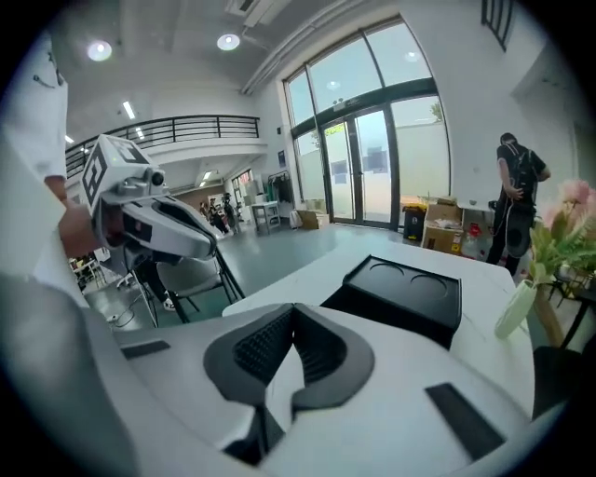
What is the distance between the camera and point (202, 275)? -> Around 87 centimetres
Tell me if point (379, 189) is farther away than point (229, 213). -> No
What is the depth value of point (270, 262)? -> Around 226 centimetres
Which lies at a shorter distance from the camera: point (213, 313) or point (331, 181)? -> Point (213, 313)
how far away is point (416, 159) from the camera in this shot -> Around 183 centimetres
